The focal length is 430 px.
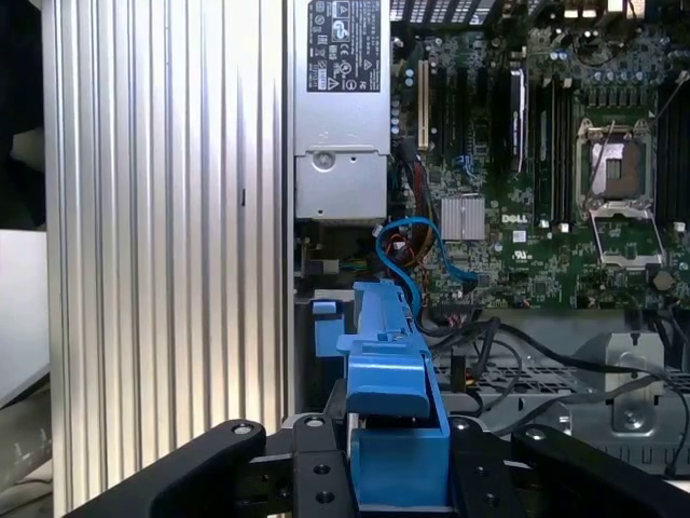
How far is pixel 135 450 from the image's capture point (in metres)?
0.460

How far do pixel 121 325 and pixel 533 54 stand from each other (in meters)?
0.509

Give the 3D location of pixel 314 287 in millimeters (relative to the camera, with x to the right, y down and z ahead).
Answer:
(-24, 18, 344)

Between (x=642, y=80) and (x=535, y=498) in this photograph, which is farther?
(x=642, y=80)

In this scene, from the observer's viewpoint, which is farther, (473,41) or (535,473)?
(473,41)

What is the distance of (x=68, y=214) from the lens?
45.8 centimetres

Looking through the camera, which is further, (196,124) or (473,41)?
(196,124)

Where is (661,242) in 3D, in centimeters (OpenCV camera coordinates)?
(32.5, -2.3, 43.2)

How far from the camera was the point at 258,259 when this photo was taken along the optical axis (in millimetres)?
454

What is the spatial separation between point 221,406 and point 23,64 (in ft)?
1.436

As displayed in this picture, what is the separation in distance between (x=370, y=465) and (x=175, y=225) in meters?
0.407

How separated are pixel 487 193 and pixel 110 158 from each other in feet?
1.307

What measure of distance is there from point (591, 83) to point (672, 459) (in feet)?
1.160

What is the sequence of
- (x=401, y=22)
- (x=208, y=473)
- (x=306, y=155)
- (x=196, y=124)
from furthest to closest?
1. (x=196, y=124)
2. (x=401, y=22)
3. (x=306, y=155)
4. (x=208, y=473)

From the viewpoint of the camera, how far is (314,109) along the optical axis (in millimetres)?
288

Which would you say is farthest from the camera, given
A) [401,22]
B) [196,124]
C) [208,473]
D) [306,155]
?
[196,124]

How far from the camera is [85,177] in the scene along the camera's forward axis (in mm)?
455

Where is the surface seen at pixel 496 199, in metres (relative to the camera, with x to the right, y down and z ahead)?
(0.154, -0.066, 0.432)

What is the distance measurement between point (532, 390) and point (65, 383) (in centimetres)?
48.1

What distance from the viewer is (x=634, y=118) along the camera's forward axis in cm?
42.5

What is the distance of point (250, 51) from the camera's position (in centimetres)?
45.3

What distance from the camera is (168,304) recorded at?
0.456m

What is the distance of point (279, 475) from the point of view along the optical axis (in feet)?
0.333
